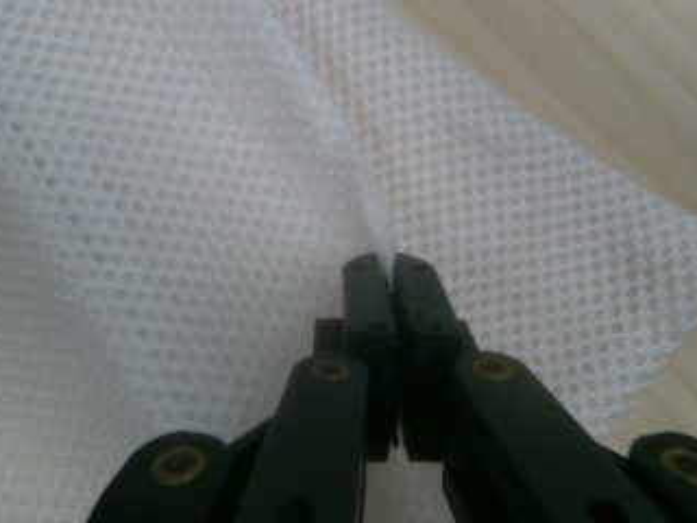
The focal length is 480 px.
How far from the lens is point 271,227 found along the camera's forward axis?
0.12 meters

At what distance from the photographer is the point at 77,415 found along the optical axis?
0.387 ft

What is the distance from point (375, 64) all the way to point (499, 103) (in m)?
0.04

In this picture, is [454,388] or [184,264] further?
[184,264]

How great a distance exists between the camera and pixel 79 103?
125 millimetres

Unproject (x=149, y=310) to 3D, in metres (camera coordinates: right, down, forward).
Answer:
(-0.049, 0.012, 0.116)

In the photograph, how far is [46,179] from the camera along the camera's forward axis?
0.393 feet

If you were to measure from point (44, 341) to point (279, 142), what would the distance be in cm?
8.0

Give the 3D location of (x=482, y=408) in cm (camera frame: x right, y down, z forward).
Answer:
(1.8, 1.9, 6.3)

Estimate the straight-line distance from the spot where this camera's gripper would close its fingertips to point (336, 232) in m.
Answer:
0.02

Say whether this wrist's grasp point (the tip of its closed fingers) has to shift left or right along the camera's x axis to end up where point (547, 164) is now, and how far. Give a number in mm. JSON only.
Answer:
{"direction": "right", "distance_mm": 49}

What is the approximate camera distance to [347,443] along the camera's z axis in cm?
5.7

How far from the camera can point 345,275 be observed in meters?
0.10

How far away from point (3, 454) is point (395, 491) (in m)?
0.10

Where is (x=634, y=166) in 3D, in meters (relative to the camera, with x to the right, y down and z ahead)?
(0.079, -0.026, 0.132)

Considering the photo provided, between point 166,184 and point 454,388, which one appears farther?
point 166,184

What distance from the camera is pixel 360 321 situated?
8.3cm

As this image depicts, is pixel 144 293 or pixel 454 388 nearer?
pixel 454 388

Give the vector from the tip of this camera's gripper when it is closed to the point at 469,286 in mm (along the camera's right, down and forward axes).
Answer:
(22, 0, 1)

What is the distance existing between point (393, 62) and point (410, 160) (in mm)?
30

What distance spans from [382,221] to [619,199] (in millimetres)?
68

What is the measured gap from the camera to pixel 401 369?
8.4 cm

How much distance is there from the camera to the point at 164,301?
11.7 centimetres

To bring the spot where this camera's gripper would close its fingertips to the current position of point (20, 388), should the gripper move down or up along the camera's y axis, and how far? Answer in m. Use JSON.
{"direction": "down", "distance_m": 0.027}
